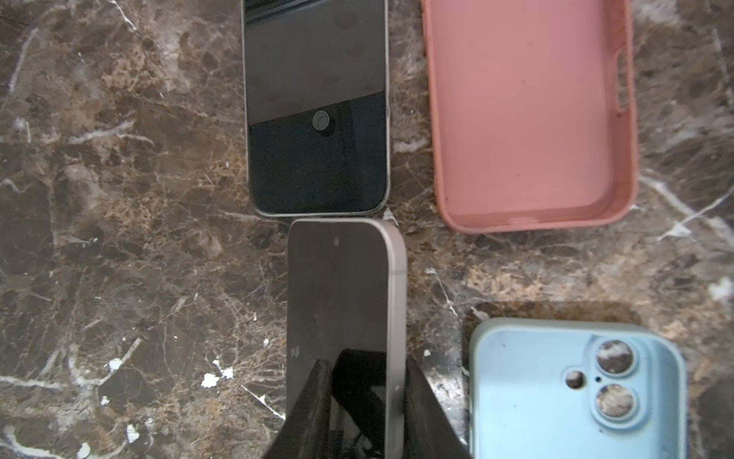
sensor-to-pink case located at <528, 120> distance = 110 millimeters.
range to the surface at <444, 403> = 121 millimeters.
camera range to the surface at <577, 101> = 106 millimeters.
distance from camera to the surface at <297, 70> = 122 millimeters.
